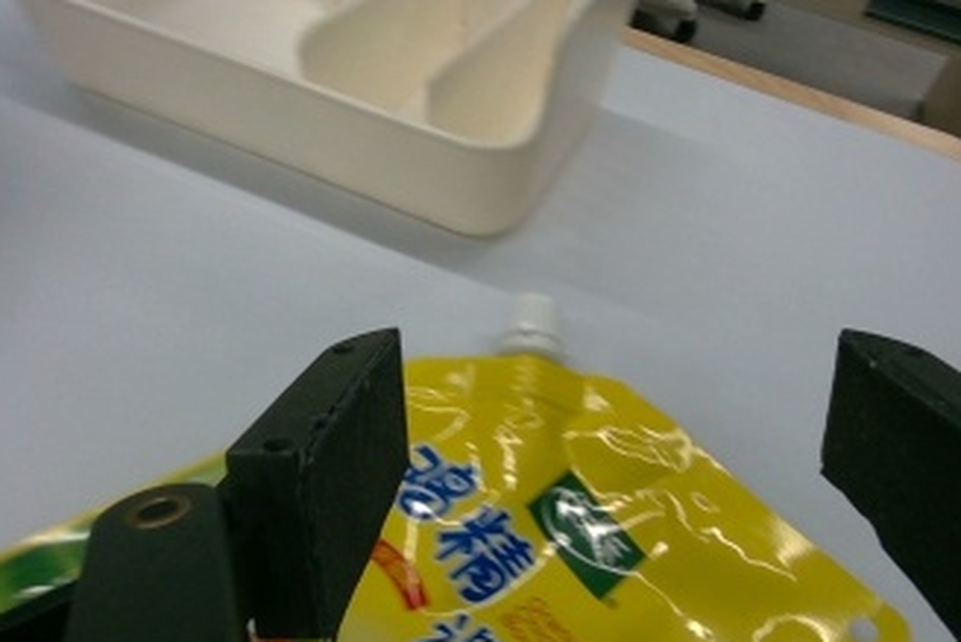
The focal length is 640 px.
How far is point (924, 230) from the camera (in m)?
0.31
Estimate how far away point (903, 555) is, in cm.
8.2
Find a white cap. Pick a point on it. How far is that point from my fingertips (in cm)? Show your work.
Where the fingertips would meet: pixel (611, 364), depth: about 11.2 cm
White cap: pixel (534, 321), depth: about 19.9 cm
Forward = object depth - fingertip depth = 19.9 - 11.2 = 8.7 cm
Right of the fingertips: about -1.7 cm
Down from the fingertips: about -0.9 cm
Straight-line distance = sqrt(forward^2 + right^2 + down^2) = sqrt(8.7^2 + (-1.7)^2 + (-0.9)^2) = 8.9 cm
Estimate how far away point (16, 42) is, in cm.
28.4
